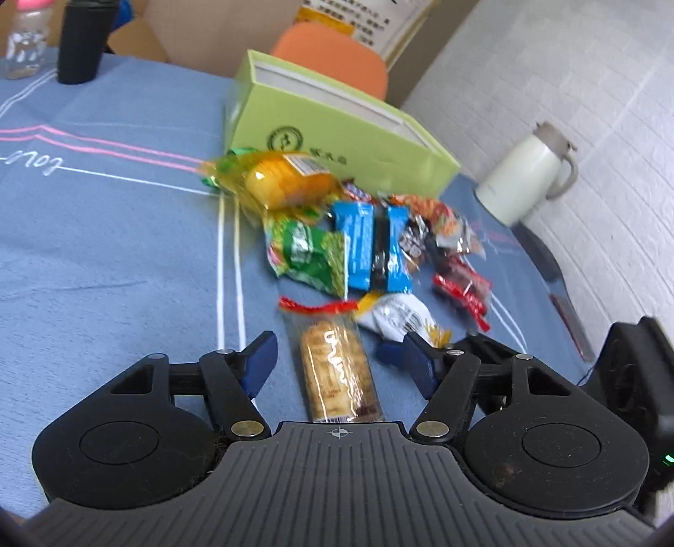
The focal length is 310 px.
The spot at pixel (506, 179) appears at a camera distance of 61cm.
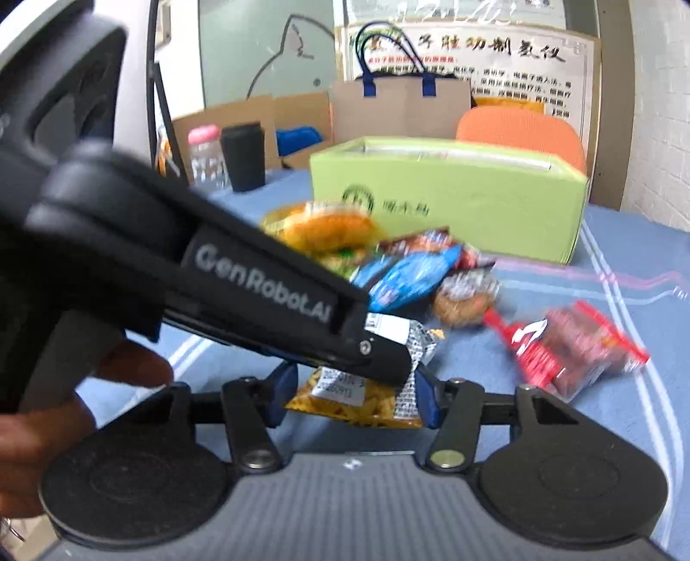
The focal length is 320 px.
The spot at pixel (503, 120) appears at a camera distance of 67cm.
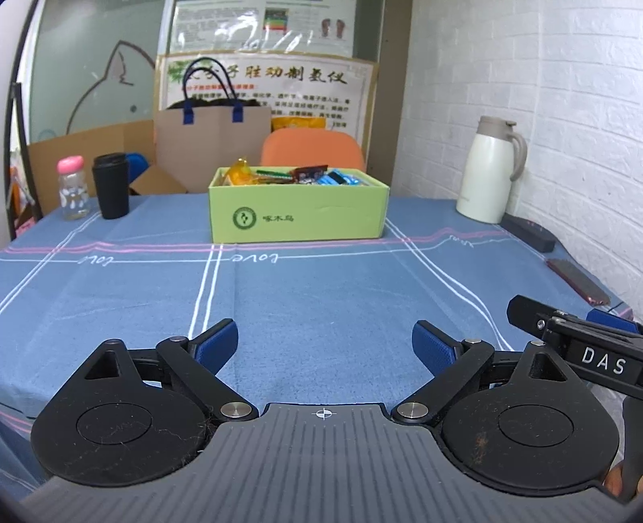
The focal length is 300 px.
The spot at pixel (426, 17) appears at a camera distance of 91cm.
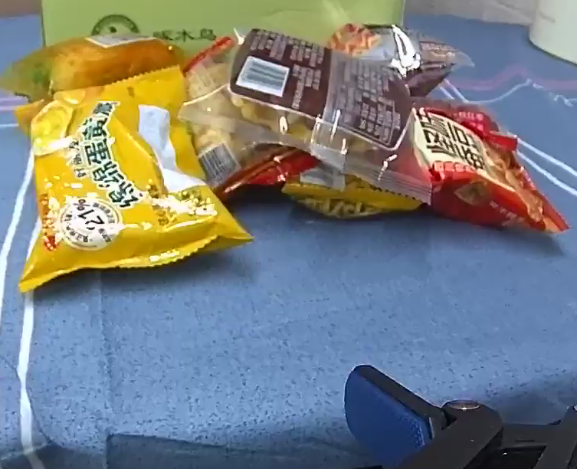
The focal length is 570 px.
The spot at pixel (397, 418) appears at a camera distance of 12cm.
